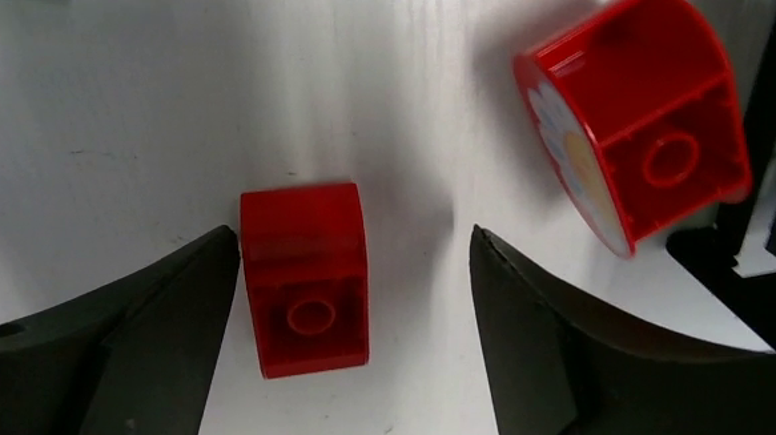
[request] Approaching the rounded red brick @ (634, 113) to sweep it apart from the small red brick @ (304, 280): come at it from the right or left, in camera terms?
[reply] left
[request] Splitting the photo down the middle, which half would be wrong to throw away if the rounded red brick @ (634, 113) is needed, left or right?
[reply] right
